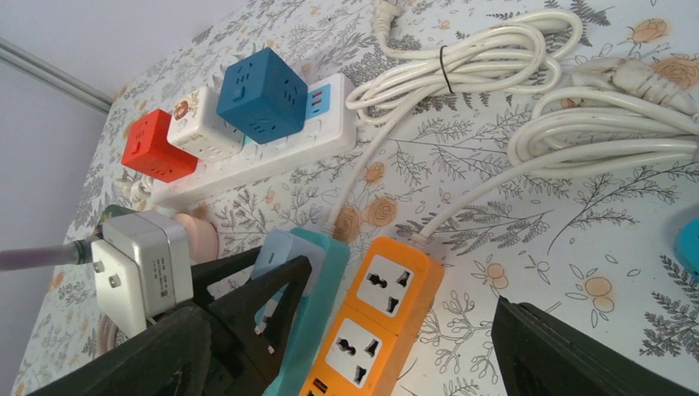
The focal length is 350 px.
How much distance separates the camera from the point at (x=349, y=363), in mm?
237 mm

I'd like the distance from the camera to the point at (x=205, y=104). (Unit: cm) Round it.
36 cm

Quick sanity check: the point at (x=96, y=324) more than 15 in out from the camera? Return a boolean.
true

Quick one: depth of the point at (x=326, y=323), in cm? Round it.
28 cm

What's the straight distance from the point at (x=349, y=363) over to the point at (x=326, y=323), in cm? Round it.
5 cm

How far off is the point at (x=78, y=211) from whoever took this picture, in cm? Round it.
65 cm

